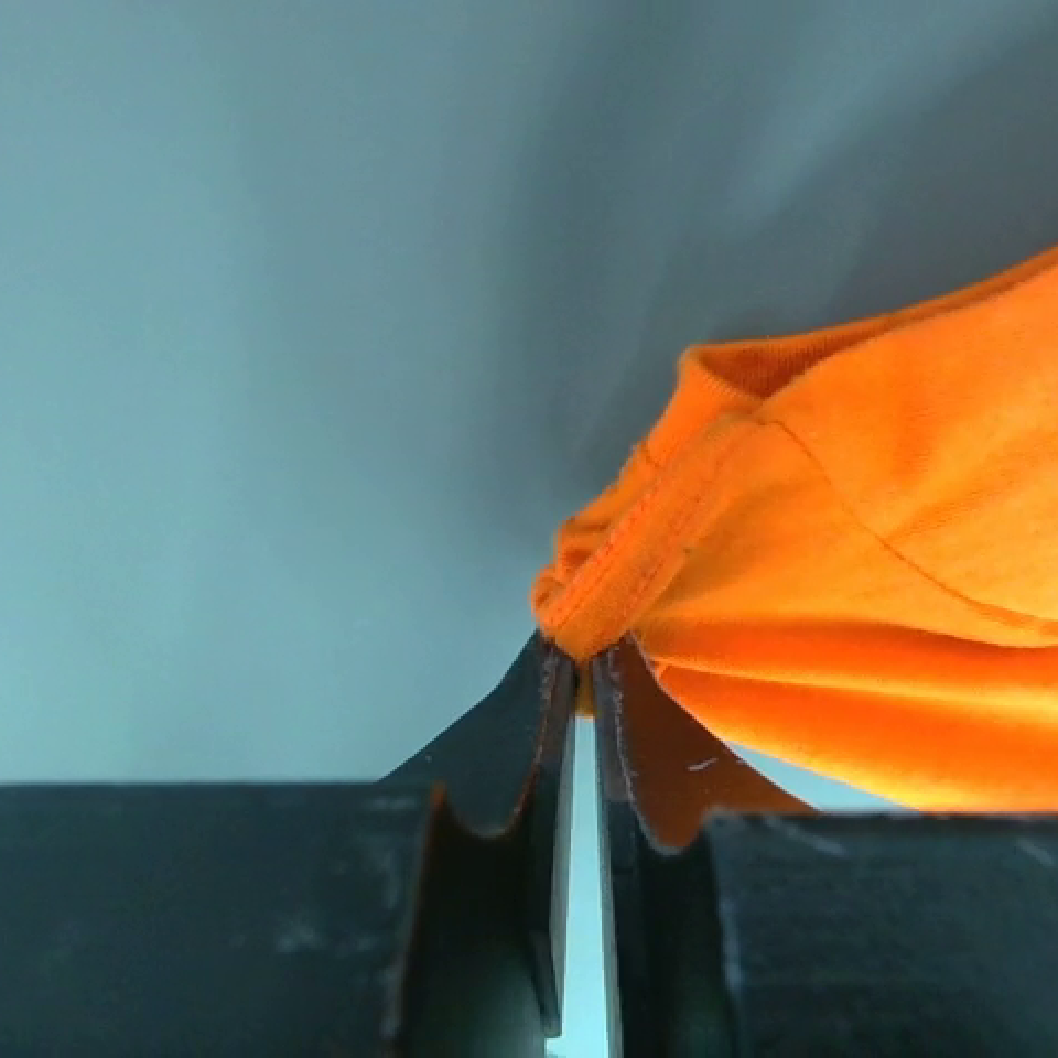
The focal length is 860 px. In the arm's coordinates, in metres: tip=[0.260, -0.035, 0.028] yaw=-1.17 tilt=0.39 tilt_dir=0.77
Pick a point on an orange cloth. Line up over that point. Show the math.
Orange cloth: pixel (942, 549)
Spot straight below the gripper: (600, 577)
Error right in the picture ≈ 0.056 m
Error up in the picture ≈ 0.020 m
Picture right, in the arm's axes = (cos(yaw), sin(yaw)) = (cos(-1.17), sin(-1.17)) = (0.390, -0.921)
Picture up, in the arm's axes = (-sin(yaw), cos(yaw)) = (0.921, 0.390)
Move = error right · picture right + error up · picture up = 0.056 · (0.390, -0.921) + 0.020 · (0.921, 0.390) = (0.040, -0.044) m
Goal = tip + move = (0.260, -0.035) + (0.040, -0.044) = (0.300, -0.079) m
Length of the move = √(0.040² + (-0.044)²) = 0.059 m
Lined up before moving (within 0.02 m)? 0.059 ≥ 0.02, so no
